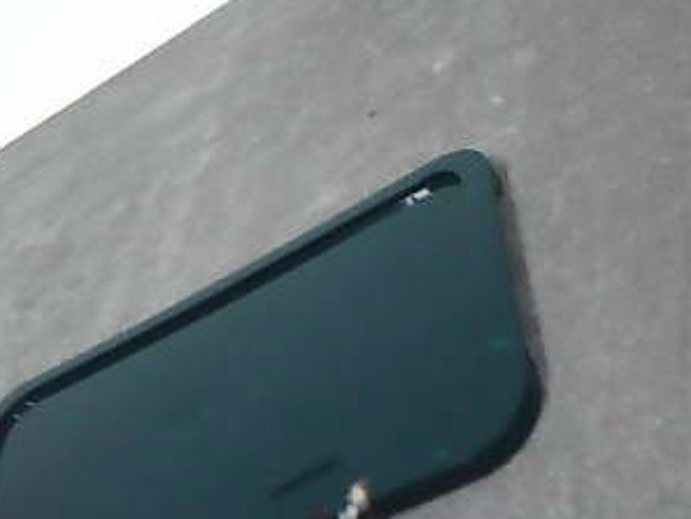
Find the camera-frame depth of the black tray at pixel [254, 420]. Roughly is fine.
371 mm
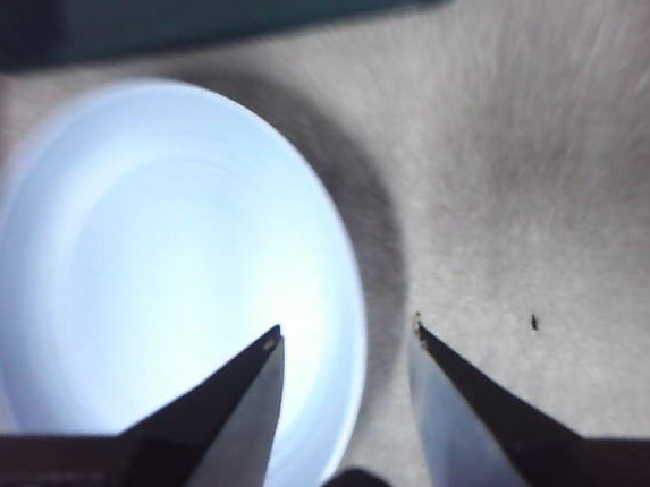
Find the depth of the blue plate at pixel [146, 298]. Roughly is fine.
248 mm
